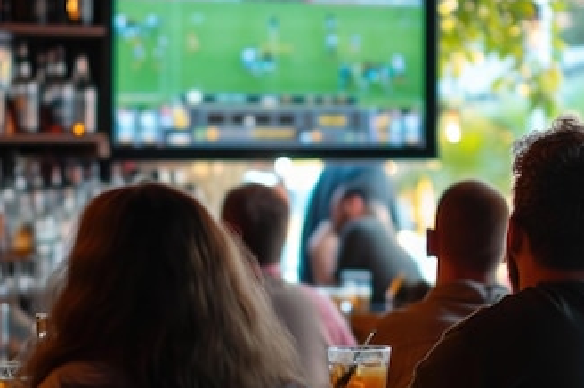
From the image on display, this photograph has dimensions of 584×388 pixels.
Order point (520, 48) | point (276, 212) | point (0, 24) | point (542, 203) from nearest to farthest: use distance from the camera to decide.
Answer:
point (542, 203) < point (276, 212) < point (0, 24) < point (520, 48)

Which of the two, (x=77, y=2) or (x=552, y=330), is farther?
(x=77, y=2)

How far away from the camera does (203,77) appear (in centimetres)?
684

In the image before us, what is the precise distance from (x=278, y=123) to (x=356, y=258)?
1.50 meters

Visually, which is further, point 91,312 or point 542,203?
point 542,203

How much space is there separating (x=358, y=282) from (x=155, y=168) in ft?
3.59

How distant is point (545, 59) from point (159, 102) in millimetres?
4346

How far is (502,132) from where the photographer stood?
675 inches

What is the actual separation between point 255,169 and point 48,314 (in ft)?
23.3

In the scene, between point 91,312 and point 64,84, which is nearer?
point 91,312

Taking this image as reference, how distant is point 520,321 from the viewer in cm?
266

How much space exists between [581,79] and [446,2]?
9550 mm

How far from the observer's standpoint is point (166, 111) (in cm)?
679

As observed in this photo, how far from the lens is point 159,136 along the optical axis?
22.3 ft

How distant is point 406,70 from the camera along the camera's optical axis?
712 cm

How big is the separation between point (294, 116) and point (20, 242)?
1230 millimetres

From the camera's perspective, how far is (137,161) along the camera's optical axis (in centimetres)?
686

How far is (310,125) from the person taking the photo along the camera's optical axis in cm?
697

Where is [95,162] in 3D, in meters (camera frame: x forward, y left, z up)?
(6.98, 0.81, 0.13)

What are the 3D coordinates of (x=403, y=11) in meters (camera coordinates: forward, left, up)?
(7.10, -0.46, 0.76)

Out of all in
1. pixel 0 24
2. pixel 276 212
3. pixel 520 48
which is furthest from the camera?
pixel 520 48

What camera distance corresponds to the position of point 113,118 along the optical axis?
22.2ft

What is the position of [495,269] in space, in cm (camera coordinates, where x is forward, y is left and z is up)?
(451, -54, -20)
